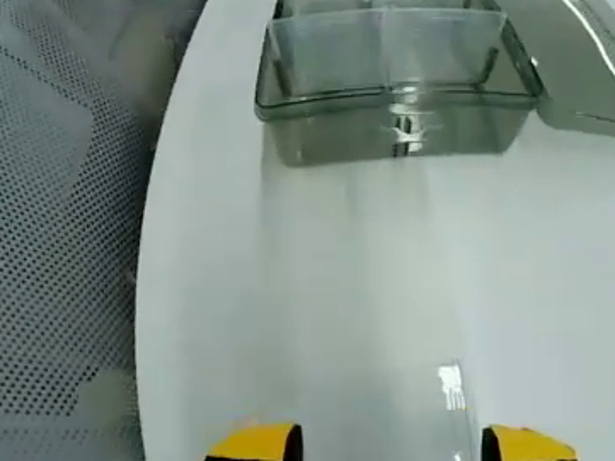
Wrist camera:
| extra depth of the surface at (258, 198) over the surface at (312, 104) | 4.5 cm |
| extra depth of the surface at (188, 153) over the surface at (462, 204) | 4.2 cm |
| extra depth of the surface at (612, 63) over the surface at (469, 419) | 2.6 cm |
| distance from camera to the surface at (585, 320) | 12.0 cm |
| spatial distance the surface at (312, 104) to the surface at (612, 63) | 18.6 cm |
| estimated 3D distance, the surface at (585, 320) to the surface at (258, 198) | 16.3 cm |
